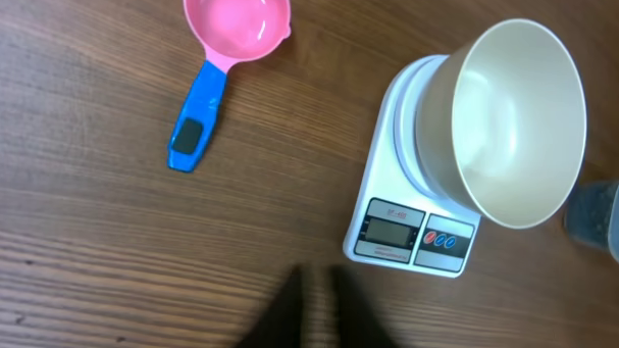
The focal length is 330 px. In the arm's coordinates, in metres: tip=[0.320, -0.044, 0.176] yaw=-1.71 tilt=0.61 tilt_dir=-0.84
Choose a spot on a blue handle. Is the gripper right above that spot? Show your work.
Blue handle: at (196, 121)
Going straight down, the gripper lands at: (228, 205)
Error right in the picture ≈ -0.026 m
Error up in the picture ≈ 0.064 m
Picture right, in the arm's axes = (cos(yaw), sin(yaw)) = (cos(-1.71), sin(-1.71)) = (-0.139, -0.990)
Picture up, in the arm's axes = (-sin(yaw), cos(yaw)) = (0.990, -0.139)
Move = error right * picture right + error up * picture up = -0.026 * (-0.139, -0.990) + 0.064 * (0.990, -0.139) = (0.067, 0.017) m
New position = tip + move = (0.320, -0.044) + (0.067, 0.017) = (0.387, -0.027) m
Distance to move = sqrt(0.067^2 + 0.017^2) = 0.069 m
Lined up (within 0.02 m)? 0.069 >= 0.02, so no
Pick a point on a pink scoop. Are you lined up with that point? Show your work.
Pink scoop: at (237, 10)
Going straight down, the gripper lands at: (228, 205)
Error right in the picture ≈ 0.005 m
Error up in the picture ≈ 0.155 m
Picture right, in the arm's axes = (cos(yaw), sin(yaw)) = (cos(-1.71), sin(-1.71)) = (-0.139, -0.990)
Picture up, in the arm's axes = (-sin(yaw), cos(yaw)) = (0.990, -0.139)
Move = error right * picture right + error up * picture up = 0.005 * (-0.139, -0.990) + 0.155 * (0.990, -0.139) = (0.153, -0.026) m
New position = tip + move = (0.320, -0.044) + (0.153, -0.026) = (0.473, -0.070) m
Distance to move = sqrt(0.153^2 + (-0.026)^2) = 0.155 m
Lined up (within 0.02 m)? 0.155 >= 0.02, so no
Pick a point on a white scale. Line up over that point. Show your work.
White scale: at (411, 234)
Going straight down, the gripper lands at: (228, 205)
Error right in the picture ≈ 0.172 m
Error up in the picture ≈ -0.034 m
Picture right, in the arm's axes = (cos(yaw), sin(yaw)) = (cos(-1.71), sin(-1.71)) = (-0.139, -0.990)
Picture up, in the arm's axes = (-sin(yaw), cos(yaw)) = (0.990, -0.139)
Move = error right * picture right + error up * picture up = 0.172 * (-0.139, -0.990) + (-0.034) * (0.990, -0.139) = (-0.058, -0.166) m
New position = tip + move = (0.320, -0.044) + (-0.058, -0.166) = (0.262, -0.210) m
Distance to move = sqrt((-0.058)^2 + (-0.166)^2) = 0.176 m
Lined up before moving (within 0.02 m)? 0.176 >= 0.02, so no
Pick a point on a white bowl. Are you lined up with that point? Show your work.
White bowl: at (502, 119)
Going straight down, the gripper lands at: (228, 205)
Error right in the picture ≈ 0.261 m
Error up in the picture ≈ 0.080 m
Picture right, in the arm's axes = (cos(yaw), sin(yaw)) = (cos(-1.71), sin(-1.71)) = (-0.139, -0.990)
Picture up, in the arm's axes = (-sin(yaw), cos(yaw)) = (0.990, -0.139)
Move = error right * picture right + error up * picture up = 0.261 * (-0.139, -0.990) + 0.080 * (0.990, -0.139) = (0.043, -0.270) m
New position = tip + move = (0.320, -0.044) + (0.043, -0.270) = (0.363, -0.314) m
Distance to move = sqrt(0.043^2 + (-0.270)^2) = 0.273 m
Lined up (within 0.02 m)? 0.273 >= 0.02, so no
